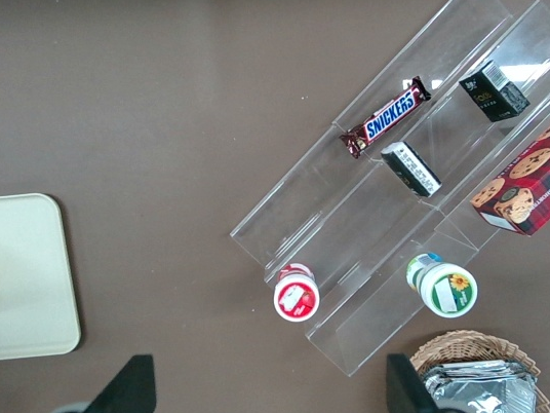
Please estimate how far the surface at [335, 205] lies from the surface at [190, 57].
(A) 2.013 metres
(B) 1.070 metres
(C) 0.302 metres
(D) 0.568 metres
(C)
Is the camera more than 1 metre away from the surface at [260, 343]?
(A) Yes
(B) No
(B)
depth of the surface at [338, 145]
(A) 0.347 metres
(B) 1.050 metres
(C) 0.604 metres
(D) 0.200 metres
(C)
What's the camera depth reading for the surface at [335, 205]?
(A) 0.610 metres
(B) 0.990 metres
(A)
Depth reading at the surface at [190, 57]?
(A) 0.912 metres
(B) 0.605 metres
(B)
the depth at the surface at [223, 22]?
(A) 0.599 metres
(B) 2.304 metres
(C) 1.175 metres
(A)
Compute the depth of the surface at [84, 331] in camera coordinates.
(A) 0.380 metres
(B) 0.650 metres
(B)
